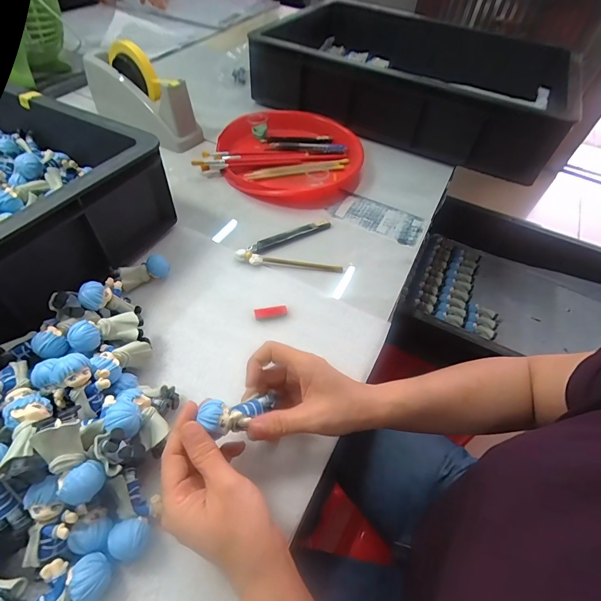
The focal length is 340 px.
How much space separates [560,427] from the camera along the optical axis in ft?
0.827

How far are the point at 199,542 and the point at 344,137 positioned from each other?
24.39 inches

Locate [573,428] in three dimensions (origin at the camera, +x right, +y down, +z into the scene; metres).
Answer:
(0.195, 0.091, 0.241)

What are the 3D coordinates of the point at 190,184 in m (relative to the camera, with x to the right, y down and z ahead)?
(-0.182, -0.192, 0.559)

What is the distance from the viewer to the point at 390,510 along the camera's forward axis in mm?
471

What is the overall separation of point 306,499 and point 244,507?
79mm

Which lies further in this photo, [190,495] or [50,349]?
[50,349]

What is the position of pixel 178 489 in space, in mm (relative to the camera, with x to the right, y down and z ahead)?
(-82, 127, 226)

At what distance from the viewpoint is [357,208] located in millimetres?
538

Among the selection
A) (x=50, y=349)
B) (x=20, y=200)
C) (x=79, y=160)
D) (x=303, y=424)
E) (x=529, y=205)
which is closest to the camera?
(x=303, y=424)

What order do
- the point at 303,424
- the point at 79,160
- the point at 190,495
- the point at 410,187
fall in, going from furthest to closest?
the point at 410,187, the point at 79,160, the point at 303,424, the point at 190,495

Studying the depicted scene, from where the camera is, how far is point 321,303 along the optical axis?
1.359ft

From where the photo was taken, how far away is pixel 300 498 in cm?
28.0

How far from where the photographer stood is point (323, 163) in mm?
594

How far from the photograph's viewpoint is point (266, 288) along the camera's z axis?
1.358ft

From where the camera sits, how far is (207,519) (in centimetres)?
21.3

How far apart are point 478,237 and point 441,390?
0.662m

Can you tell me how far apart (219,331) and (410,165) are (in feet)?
1.640

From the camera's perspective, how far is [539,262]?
832mm

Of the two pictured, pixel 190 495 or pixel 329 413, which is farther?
pixel 329 413

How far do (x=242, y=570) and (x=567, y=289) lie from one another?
937mm

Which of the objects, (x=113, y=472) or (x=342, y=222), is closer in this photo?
(x=113, y=472)

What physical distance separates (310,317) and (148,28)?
92.9cm
